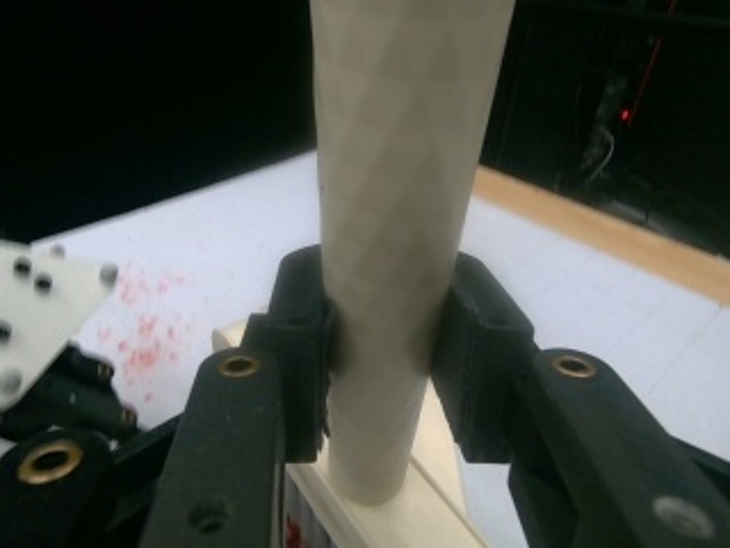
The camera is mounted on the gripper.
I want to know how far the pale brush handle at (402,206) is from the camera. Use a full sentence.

The distance from the camera to the pale brush handle at (402,206) is 6.9 cm.

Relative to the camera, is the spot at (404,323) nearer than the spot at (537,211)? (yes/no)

Yes

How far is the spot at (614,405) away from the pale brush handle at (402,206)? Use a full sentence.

The estimated distance from the pale brush handle at (402,206) to the spot at (614,405) is 3.7 cm.

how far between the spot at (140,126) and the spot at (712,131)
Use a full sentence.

Taking depth into account, the spot at (140,126) and the spot at (712,131) are 161.7 cm apart.

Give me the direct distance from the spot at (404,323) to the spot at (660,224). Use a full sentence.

The spot at (404,323) and the spot at (660,224) sit about 198.1 cm from each other.

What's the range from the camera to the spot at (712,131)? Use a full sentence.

Seen from the camera, the spot at (712,131) lies at a depth of 155.3 cm.

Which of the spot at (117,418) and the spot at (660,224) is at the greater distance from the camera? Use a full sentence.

Out of the spot at (117,418) and the spot at (660,224), the one further from the camera is the spot at (660,224).

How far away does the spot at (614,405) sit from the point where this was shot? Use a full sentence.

In this image, the depth of the spot at (614,405) is roughly 6.4 cm.

